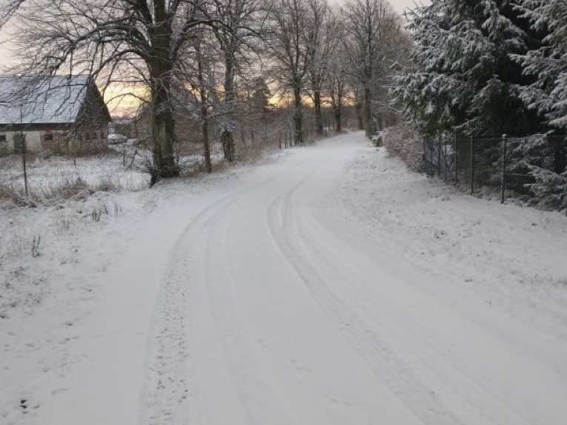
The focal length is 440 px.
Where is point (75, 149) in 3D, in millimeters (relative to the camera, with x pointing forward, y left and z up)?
(22279, 10427, 3161)

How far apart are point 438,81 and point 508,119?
87.3 inches

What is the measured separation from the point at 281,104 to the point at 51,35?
1410 inches

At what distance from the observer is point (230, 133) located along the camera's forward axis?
24.0 m

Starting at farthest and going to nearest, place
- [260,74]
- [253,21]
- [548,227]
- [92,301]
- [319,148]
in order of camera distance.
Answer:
[319,148]
[260,74]
[253,21]
[548,227]
[92,301]

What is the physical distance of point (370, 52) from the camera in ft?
159

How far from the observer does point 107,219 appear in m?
11.3

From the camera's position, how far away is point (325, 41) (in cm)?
4852

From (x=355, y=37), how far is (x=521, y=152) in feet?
140

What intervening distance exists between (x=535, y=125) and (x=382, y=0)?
1722 inches

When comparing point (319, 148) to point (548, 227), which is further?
point (319, 148)

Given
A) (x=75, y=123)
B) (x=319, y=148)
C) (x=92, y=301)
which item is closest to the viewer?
(x=92, y=301)

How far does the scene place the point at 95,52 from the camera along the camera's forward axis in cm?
1483

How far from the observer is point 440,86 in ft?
41.6

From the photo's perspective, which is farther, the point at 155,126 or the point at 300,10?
the point at 300,10

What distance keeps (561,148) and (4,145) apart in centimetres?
1509

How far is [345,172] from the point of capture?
21.4m

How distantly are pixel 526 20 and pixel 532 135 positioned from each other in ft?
12.1

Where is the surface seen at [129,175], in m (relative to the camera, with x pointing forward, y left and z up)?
(23.71, 8.23, 1.98)

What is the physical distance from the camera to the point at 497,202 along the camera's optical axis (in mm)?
11631

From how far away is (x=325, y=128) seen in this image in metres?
74.5

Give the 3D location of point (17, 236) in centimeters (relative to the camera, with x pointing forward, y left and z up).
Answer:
(967, 576, -53)

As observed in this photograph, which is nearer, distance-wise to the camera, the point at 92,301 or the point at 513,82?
the point at 92,301
